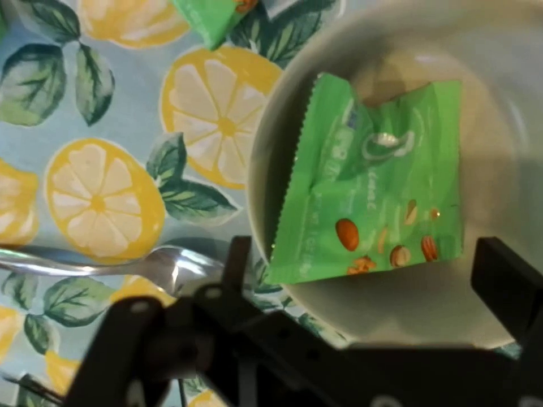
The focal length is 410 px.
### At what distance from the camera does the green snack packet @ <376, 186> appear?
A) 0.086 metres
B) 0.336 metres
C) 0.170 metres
C

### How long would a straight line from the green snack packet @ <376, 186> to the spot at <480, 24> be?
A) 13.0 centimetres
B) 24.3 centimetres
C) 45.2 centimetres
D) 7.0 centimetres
D

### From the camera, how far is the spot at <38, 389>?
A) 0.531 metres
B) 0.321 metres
B

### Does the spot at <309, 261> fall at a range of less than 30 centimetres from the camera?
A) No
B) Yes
B

